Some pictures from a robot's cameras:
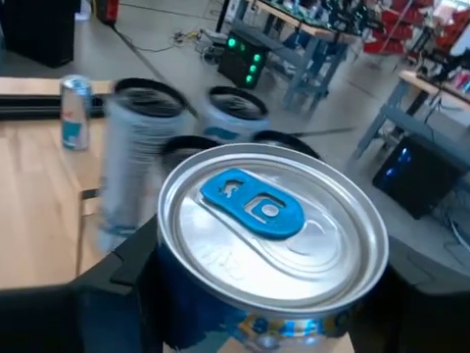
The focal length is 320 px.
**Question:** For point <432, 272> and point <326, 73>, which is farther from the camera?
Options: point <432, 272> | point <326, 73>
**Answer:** point <326, 73>

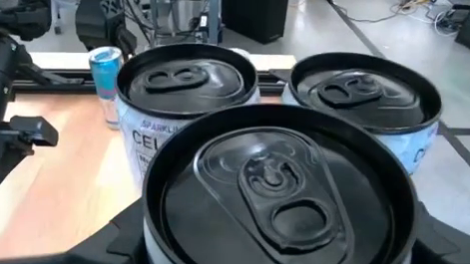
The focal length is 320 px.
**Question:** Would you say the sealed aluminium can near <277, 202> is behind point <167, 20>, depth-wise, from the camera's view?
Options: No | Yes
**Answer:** No

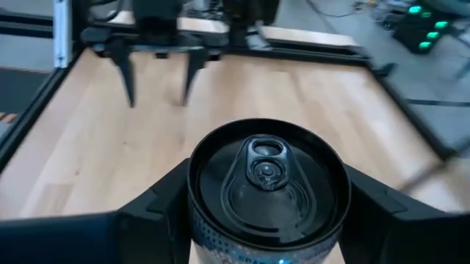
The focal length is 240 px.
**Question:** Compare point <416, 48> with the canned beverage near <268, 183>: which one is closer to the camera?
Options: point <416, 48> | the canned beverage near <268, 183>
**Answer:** the canned beverage near <268, 183>

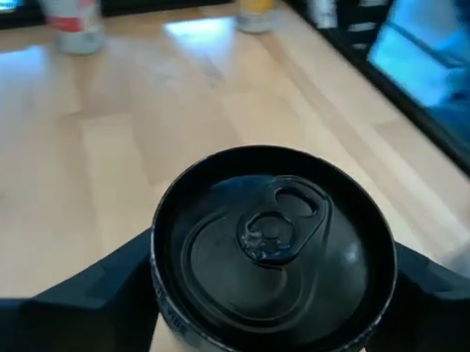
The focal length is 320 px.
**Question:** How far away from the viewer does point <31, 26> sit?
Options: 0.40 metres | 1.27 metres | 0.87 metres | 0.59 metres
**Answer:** 0.40 metres

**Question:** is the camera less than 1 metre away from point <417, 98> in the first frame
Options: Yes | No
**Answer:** No

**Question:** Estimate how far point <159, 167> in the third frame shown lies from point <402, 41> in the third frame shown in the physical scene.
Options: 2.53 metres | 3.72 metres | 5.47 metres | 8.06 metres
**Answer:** 3.72 metres

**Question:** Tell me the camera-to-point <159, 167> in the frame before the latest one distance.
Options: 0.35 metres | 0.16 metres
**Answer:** 0.35 metres

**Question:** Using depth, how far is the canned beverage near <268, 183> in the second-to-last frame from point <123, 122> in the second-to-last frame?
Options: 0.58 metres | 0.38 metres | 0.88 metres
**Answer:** 0.38 metres

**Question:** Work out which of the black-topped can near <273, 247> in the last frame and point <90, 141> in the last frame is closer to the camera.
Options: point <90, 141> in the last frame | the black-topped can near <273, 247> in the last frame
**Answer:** the black-topped can near <273, 247> in the last frame

